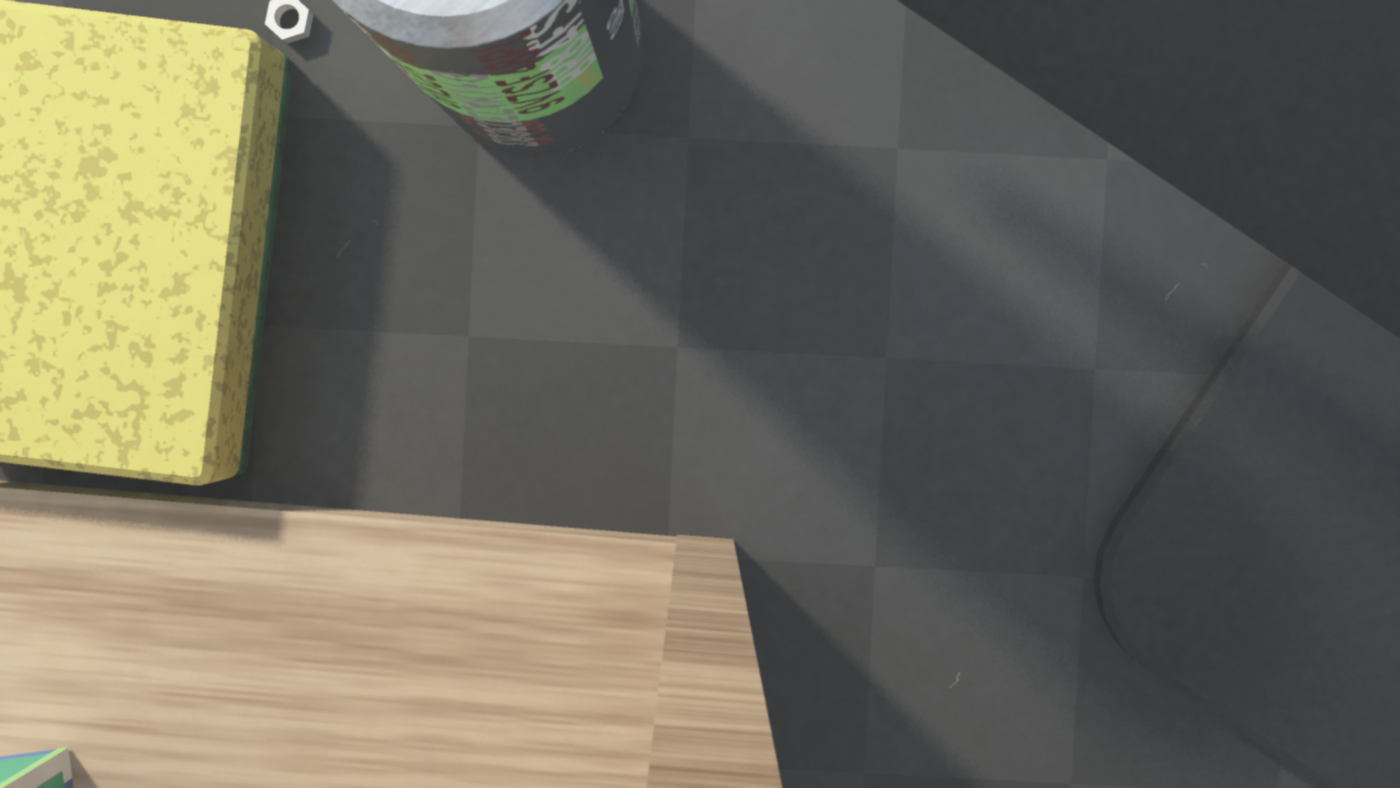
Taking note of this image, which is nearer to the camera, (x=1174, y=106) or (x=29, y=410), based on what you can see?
(x=1174, y=106)

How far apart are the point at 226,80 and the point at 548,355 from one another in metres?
0.099

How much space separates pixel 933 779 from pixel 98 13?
271mm

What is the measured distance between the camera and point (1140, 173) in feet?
1.199

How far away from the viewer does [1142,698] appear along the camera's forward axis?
369mm

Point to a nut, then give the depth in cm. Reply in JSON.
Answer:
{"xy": [298, 29], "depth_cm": 35.9}

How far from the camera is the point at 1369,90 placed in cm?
19.5

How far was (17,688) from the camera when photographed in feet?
1.161

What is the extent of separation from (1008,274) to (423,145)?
149 mm

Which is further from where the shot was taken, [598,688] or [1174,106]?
[598,688]

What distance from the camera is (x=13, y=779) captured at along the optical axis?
1.072 feet

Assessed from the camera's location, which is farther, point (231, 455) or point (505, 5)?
point (231, 455)

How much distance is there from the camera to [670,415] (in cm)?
36.7

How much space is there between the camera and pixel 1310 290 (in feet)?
1.169

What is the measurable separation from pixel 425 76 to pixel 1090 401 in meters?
0.187

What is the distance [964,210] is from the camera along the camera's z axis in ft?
1.200

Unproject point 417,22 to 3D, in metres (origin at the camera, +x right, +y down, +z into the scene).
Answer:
(-0.045, -0.059, 0.232)

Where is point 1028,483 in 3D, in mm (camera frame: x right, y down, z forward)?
(82, 22, 367)
